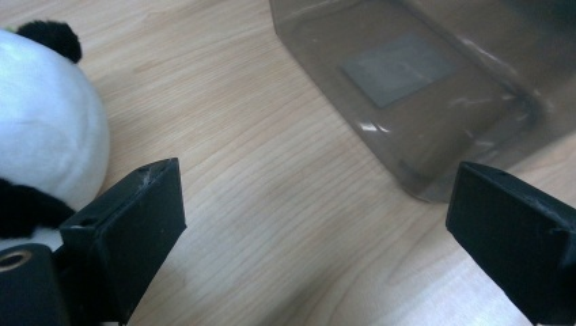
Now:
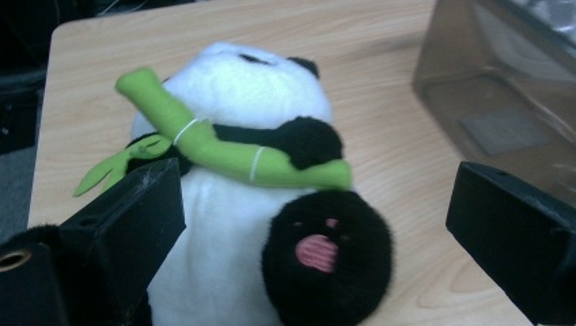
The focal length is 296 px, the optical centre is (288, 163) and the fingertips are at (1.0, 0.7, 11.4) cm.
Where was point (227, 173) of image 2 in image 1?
out of view
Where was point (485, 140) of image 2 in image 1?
[373, 87]
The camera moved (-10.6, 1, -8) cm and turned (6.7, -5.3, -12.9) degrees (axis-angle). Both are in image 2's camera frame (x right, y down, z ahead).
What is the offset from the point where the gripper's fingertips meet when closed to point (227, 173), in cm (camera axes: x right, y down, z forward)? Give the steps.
Same point in image 1: out of view, so can't triangulate
Depth ≈ 14.2 cm
Right of the camera = (x − centre x) × depth ÷ focal length = (227 − 288) × 14.2 ÷ 296 = -2.9 cm
Down from the camera = (y − centre y) × depth ÷ focal length = (173 − 163) × 14.2 ÷ 296 = 0.5 cm
Offset = (right, down, depth) − fingertips = (-2.9, 0.5, 14.2) − (1.0, 0.7, 11.4) = (-3.9, -0.2, 2.8) cm
Between the fingers? no
